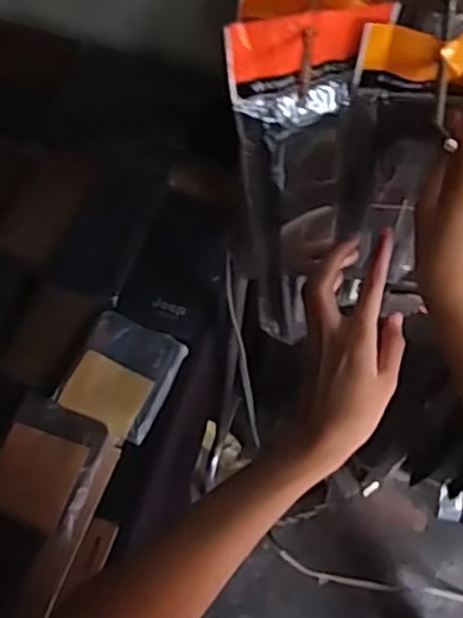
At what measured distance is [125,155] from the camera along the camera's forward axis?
0.88m

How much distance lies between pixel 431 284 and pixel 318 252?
0.14 metres

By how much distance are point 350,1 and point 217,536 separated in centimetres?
32.5

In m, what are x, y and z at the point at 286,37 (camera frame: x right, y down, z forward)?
(0.028, -0.138, 0.359)

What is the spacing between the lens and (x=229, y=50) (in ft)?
1.17

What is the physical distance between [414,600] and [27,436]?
868 millimetres

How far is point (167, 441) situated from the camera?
79.5cm

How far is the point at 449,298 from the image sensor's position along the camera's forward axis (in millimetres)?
384

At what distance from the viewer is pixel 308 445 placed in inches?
19.14

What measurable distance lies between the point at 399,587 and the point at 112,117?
0.95 metres

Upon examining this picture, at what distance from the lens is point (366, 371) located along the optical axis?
0.49m

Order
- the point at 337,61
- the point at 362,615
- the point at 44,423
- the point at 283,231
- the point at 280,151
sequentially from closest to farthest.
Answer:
the point at 337,61 → the point at 280,151 → the point at 283,231 → the point at 44,423 → the point at 362,615

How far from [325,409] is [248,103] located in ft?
0.71

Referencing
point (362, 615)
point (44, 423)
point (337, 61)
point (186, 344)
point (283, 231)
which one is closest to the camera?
point (337, 61)

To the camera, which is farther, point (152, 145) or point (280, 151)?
point (152, 145)

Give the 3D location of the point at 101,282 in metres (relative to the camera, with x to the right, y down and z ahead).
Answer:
(-0.151, -0.031, 0.827)

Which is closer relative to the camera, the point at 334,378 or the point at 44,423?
the point at 334,378

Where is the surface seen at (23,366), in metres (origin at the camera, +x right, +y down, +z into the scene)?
(-0.225, 0.062, 0.775)

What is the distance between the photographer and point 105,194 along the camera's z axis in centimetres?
86.8

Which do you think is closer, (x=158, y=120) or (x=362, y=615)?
(x=158, y=120)

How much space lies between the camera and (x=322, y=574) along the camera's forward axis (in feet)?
4.35

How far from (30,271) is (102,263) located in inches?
3.27

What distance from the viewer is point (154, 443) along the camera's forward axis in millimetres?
776
